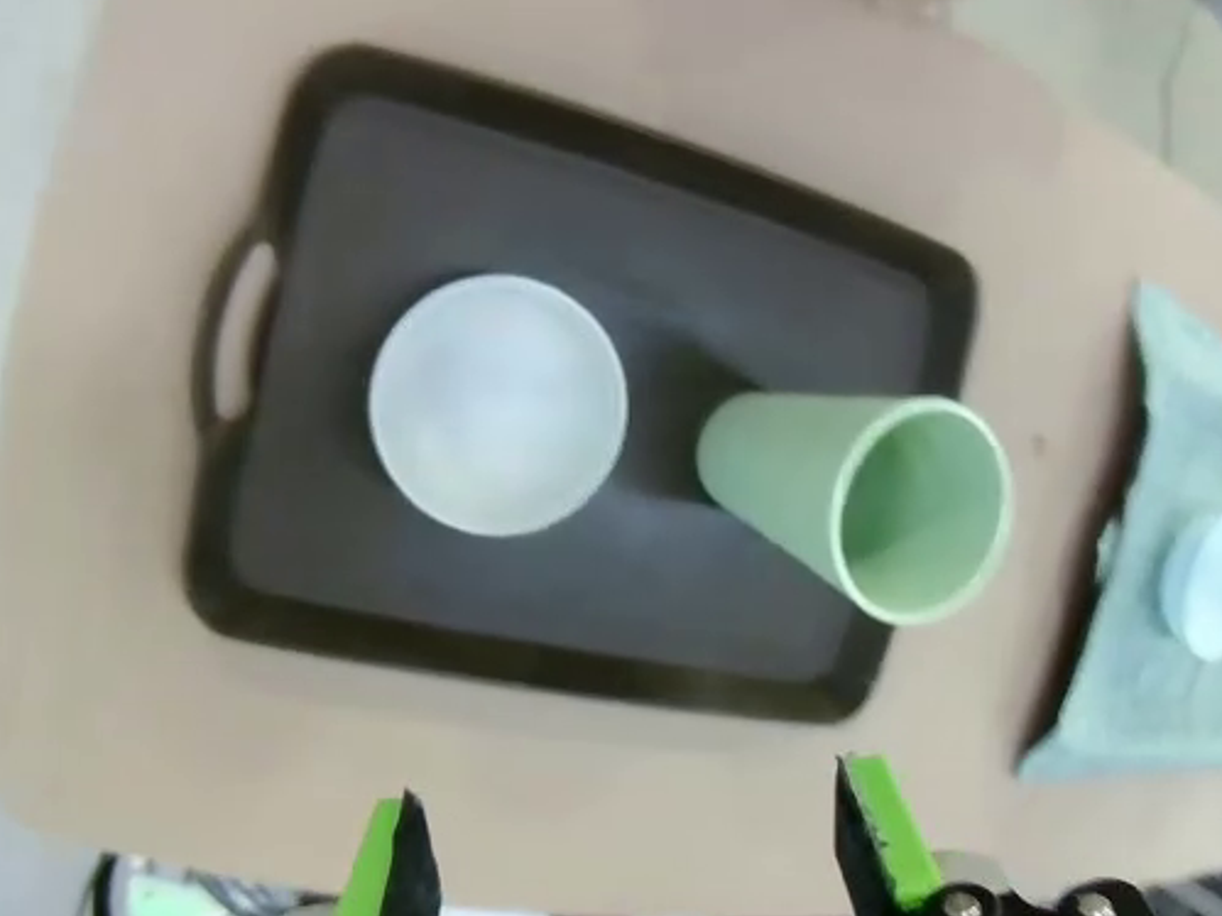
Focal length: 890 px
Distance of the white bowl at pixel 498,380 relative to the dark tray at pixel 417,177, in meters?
0.112 meters
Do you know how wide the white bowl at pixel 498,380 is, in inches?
5.0 inches
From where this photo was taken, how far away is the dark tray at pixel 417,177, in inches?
16.7 inches
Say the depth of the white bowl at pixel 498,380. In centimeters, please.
44.0 centimeters
